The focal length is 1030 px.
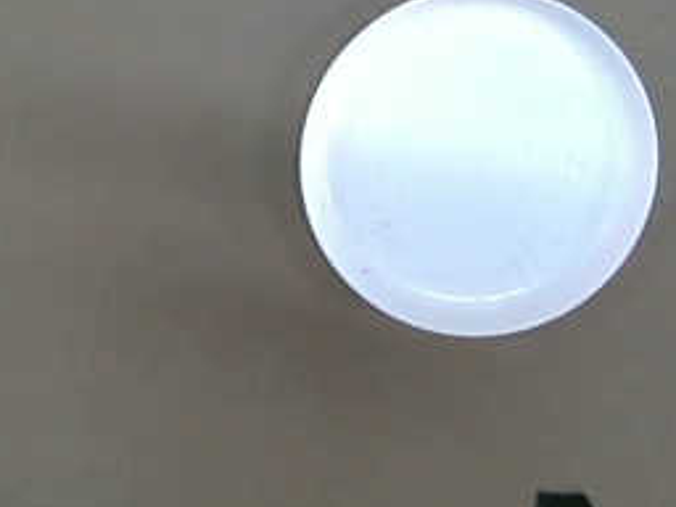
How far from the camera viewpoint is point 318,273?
55.8cm

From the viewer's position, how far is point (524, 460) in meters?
0.586

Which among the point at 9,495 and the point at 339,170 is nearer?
the point at 339,170

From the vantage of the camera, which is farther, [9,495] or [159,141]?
[9,495]

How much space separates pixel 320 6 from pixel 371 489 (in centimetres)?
27.0

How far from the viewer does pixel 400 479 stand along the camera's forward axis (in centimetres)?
58.9

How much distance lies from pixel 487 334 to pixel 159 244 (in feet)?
0.598

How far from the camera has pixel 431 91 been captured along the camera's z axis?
52.7cm

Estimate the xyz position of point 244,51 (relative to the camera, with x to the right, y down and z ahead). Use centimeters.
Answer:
(-4.9, -10.6, 52.7)

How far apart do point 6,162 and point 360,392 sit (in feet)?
0.753

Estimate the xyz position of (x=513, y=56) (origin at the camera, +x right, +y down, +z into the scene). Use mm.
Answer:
(90, -102, 521)

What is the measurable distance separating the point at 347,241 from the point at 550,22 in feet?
0.508

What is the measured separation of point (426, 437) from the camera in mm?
583

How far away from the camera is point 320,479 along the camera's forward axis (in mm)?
590

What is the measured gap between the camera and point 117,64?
52.9cm

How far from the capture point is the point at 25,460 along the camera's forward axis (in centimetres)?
58.7

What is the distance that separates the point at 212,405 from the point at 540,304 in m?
0.188

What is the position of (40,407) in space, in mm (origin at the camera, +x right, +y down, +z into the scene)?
(-166, 85, 579)

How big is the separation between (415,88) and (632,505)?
26.6cm

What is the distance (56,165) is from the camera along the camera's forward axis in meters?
0.543
